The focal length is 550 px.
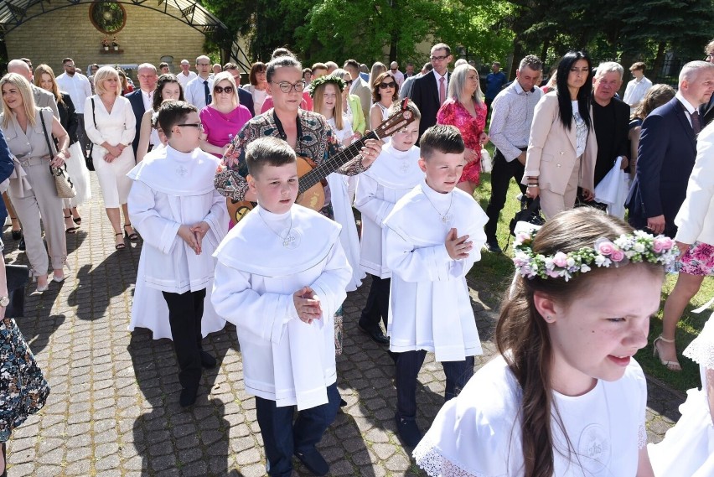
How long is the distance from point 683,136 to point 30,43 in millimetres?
33417

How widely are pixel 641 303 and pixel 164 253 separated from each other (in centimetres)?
333

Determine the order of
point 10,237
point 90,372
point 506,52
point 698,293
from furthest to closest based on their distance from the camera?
point 506,52 > point 10,237 > point 698,293 > point 90,372

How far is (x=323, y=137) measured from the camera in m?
4.13

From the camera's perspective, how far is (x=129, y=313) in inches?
228

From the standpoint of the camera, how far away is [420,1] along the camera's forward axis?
23578 millimetres

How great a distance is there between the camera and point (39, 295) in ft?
20.5

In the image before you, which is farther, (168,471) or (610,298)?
(168,471)

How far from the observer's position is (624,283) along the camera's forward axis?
63.6 inches

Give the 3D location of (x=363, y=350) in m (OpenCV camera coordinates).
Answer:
(0.06, 1.01, 4.93)

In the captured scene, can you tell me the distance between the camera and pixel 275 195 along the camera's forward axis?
2.94m

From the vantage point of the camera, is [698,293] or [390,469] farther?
[698,293]

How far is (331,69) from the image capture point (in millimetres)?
11234

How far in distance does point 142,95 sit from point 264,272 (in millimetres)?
6256

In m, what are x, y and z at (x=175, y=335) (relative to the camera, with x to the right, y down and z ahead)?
(-1.36, 0.73, 4.09)

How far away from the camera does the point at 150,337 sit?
529 centimetres

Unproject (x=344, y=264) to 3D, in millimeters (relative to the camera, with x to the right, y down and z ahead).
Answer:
(-76, 151, 3180)

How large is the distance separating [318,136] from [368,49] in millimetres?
22213

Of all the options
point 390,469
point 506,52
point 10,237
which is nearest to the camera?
point 390,469

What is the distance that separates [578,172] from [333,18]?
20.3m

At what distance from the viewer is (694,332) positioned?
514 centimetres

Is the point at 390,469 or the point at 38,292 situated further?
the point at 38,292

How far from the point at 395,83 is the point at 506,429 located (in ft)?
23.3
